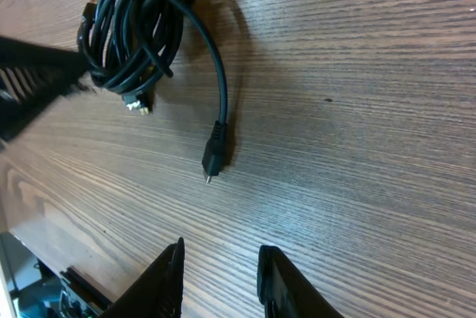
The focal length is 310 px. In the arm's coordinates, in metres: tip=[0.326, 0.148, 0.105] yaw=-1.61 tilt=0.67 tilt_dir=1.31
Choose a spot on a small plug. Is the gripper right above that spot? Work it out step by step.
Small plug: pixel (212, 162)
Going straight down, the gripper lands at: (346, 161)
Offset right in the image ≈ -0.097 m
Offset up in the image ≈ -0.019 m
Image right, in the arm's axes = (cos(yaw), sin(yaw)) = (cos(-1.61), sin(-1.61)) = (-0.039, -0.999)
Image up, in the arm's axes = (-sin(yaw), cos(yaw)) = (0.999, -0.039)
Move = offset right × image right + offset up × image up = -0.097 × (-0.039, -0.999) + (-0.019) × (0.999, -0.039) = (-0.015, 0.098) m
New position = tip + move = (0.326, 0.148) + (-0.015, 0.098) = (0.311, 0.246) m
Length of the move = √((-0.015)² + 0.098²) = 0.099 m
Lined up (within 0.02 m)? 0.099 ≥ 0.02, so no
